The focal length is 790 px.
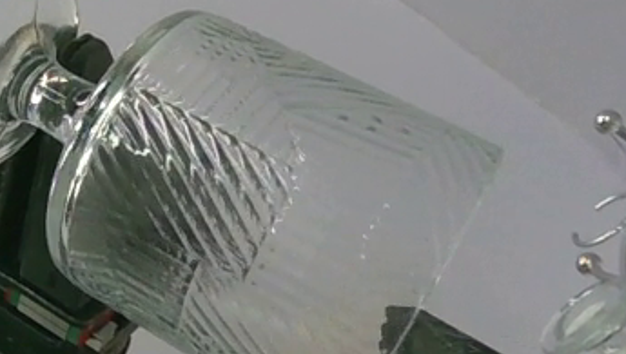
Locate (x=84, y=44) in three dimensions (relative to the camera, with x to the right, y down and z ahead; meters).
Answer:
(-0.059, -0.034, 0.198)

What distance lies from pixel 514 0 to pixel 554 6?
0.041 m

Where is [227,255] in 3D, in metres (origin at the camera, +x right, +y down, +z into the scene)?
(-0.015, 0.014, 0.136)

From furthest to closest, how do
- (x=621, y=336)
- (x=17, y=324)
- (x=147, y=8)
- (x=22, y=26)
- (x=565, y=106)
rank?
(x=565, y=106) > (x=147, y=8) > (x=621, y=336) > (x=17, y=324) > (x=22, y=26)

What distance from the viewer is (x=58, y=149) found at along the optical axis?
21.6 centimetres

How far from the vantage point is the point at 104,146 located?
14.1 centimetres

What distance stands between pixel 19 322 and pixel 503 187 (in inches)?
26.25

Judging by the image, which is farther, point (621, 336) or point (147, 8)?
point (147, 8)

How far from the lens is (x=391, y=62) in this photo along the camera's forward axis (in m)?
0.857

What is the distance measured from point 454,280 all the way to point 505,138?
0.529 feet

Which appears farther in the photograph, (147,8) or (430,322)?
(147,8)

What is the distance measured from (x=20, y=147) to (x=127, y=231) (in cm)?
8.7

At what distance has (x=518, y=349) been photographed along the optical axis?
0.833 m

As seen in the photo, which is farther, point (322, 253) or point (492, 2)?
point (492, 2)

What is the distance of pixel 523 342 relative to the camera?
2.744ft

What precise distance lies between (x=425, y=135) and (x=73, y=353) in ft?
0.606

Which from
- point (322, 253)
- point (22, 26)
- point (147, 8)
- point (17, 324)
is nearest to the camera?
point (322, 253)

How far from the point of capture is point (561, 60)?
814mm

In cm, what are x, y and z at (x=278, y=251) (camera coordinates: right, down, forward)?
(-0.6, 1.3, 13.4)

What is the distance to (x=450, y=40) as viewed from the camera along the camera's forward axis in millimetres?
880

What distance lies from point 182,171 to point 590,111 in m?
0.773

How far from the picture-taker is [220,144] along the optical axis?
0.454 ft

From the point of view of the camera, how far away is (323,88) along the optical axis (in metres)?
0.147
